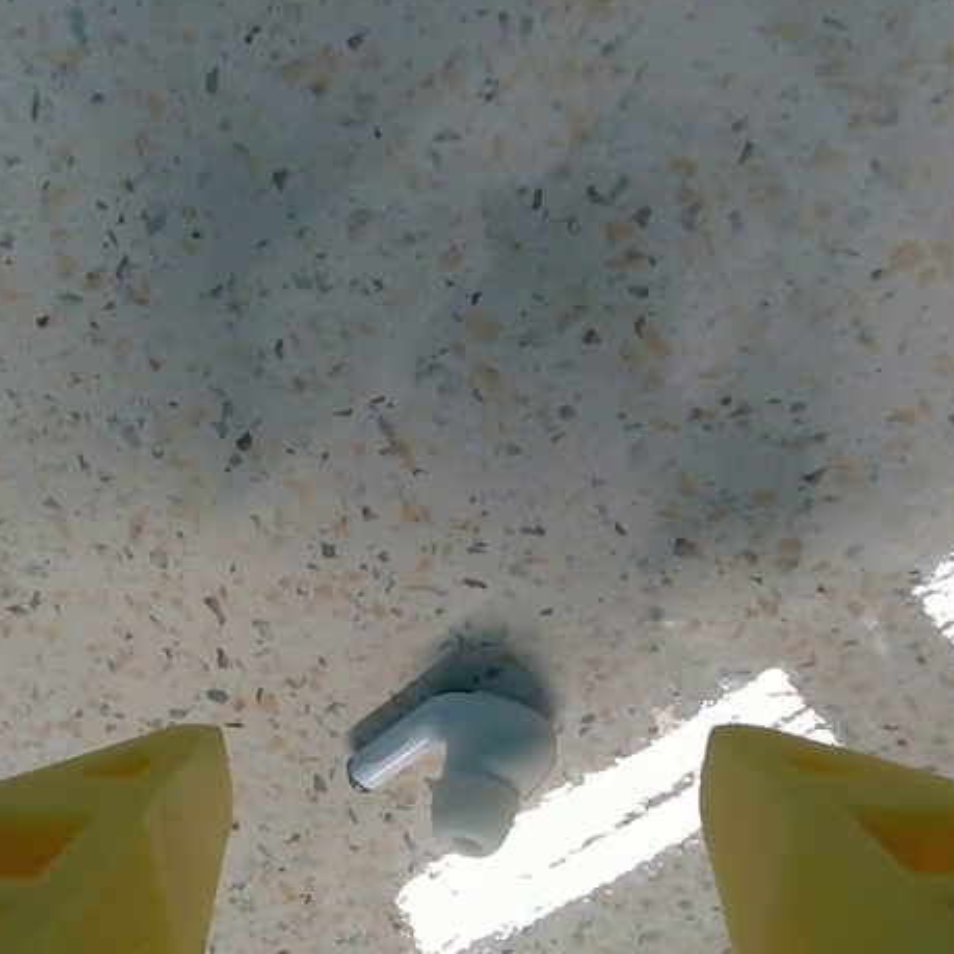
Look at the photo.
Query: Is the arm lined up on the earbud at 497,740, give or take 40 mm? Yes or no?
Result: Yes.
